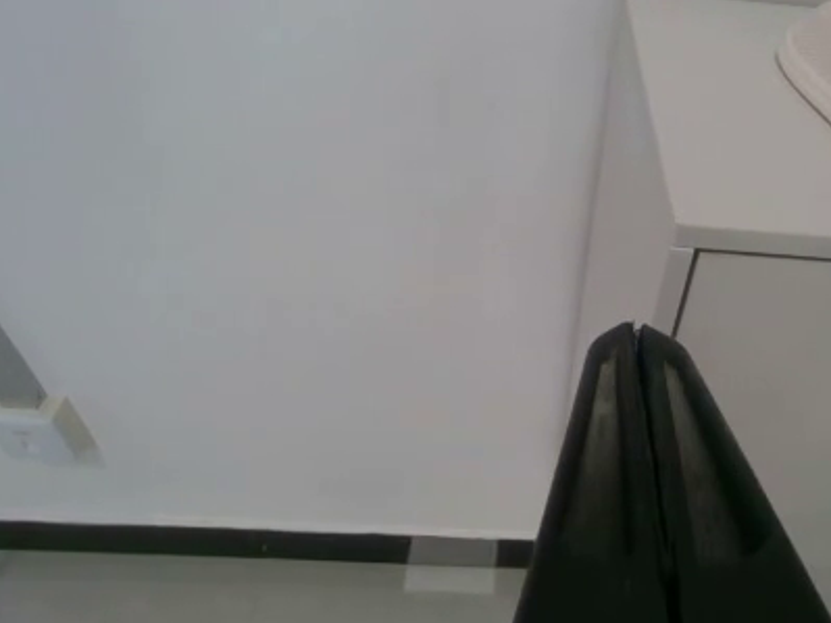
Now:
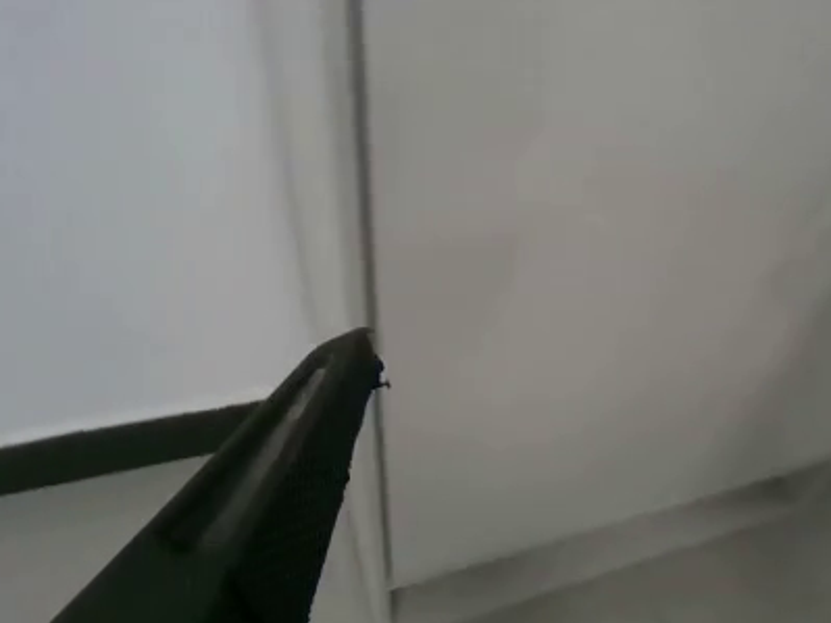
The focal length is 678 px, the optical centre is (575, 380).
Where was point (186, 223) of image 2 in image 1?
[479, 433]
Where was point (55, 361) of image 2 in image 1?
[371, 494]
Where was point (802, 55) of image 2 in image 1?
out of view
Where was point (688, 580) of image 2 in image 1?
out of view
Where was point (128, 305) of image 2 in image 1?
[426, 471]
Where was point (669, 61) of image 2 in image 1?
[819, 540]
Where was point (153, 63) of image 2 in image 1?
[490, 350]
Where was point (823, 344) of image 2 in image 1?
out of view
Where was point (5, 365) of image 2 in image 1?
[343, 491]
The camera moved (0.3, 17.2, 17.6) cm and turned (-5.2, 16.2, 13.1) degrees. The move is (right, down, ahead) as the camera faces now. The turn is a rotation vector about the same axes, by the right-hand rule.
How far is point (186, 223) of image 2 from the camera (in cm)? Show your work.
Same point in image 1: (479, 433)
Lens distortion: small
With the camera's turn undone = (479, 433) rotated by (5.2, -16.2, -13.1) degrees = (281, 418)
Disparity in y = 418 - 223 = 195 px
Pixels from centre = 418 - 380 = 38 px
Depth = (focal length * move down - pixels from centre * move ahead) / disparity = (678 * 17.2 - 38 * 17.6) / 195 = (11661.6 - 668.8) / 195 = 10992.8 / 195 = 56.4 cm
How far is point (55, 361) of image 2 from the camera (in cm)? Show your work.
Same point in image 1: (371, 494)
Lens distortion: small
With the camera's turn undone = (371, 494) rotated by (5.2, -16.2, -13.1) degrees = (173, 514)
Disparity in y = 514 - 361 = 153 px
Pixels from centre = 514 - 380 = 134 px
Depth = (focal length * move down - pixels from centre * move ahead) / disparity = (678 * 17.2 - 134 * 17.6) / 153 = (11661.6 - 2358.4) / 153 = 9303.2 / 153 = 60.8 cm
